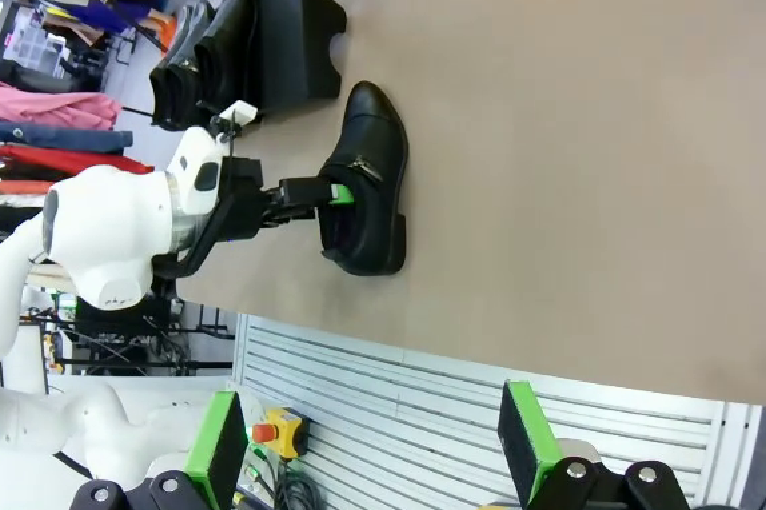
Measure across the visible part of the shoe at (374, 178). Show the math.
True size ~ 9.1 cm
Edge pixels: (327, 177), (401, 179)
Apparent size = sqrt((401 - 327)**2 + (179 - 177)**2) = 74 px
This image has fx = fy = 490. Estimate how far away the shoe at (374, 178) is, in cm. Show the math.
Depth = focal length * true size / apparent size = 490 * 9.1 / 74 = 60.3 cm
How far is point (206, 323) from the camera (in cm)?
269.3
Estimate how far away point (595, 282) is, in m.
0.43
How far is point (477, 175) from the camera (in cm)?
54.3
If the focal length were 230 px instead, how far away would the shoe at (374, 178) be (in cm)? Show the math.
Depth = focal length * true size / apparent size = 230 * 9.1 / 74 = 28.3 cm
